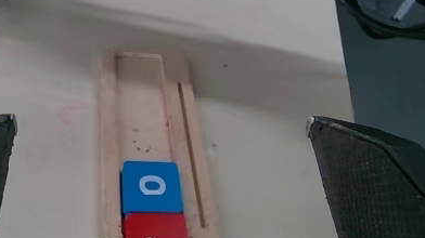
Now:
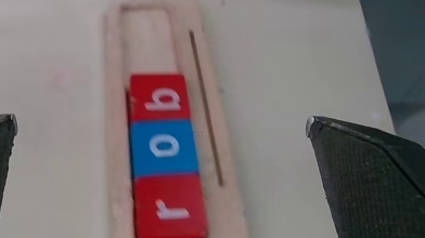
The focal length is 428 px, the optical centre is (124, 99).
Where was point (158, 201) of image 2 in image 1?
[147, 237]
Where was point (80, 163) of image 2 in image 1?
[80, 193]
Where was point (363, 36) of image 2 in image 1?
[348, 113]
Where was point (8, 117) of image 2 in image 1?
on the gripper
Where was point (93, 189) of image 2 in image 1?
[89, 219]
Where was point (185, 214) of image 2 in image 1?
out of view
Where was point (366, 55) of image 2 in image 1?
hidden
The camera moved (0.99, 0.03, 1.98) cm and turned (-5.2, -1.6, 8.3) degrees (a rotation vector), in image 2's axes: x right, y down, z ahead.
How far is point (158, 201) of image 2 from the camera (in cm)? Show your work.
Same point in image 1: (147, 237)
Lens distortion: small
With the camera's turn undone = (147, 237) rotated by (5.2, 1.6, -8.3) degrees = (175, 190)
Shift in x = 175 - 158 = 17 px
Pixels from centre = 175 - 124 = 51 px
Depth = (focal length × move right - pixels from centre × move ahead) / shift = (428 × 0.99 - 51 × 1.98) / 17 = (423.72 - 100.98) / 17 = 322.74 / 17 = 19.0 cm
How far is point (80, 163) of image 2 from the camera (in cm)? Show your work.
Same point in image 1: (80, 193)
Lens distortion: small
With the camera's turn undone = (80, 193) rotated by (5.2, 1.6, -8.3) degrees = (104, 157)
Shift in x = 104 - 80 = 24 px
Pixels from centre = 104 - 124 = -20 px
Depth = (focal length × move right - pixels from centre × move ahead) / shift = (428 × 0.99 - (-20) × 1.98) / 24 = (423.72 - (-39.6)) / 24 = 463.32 / 24 = 19.3 cm
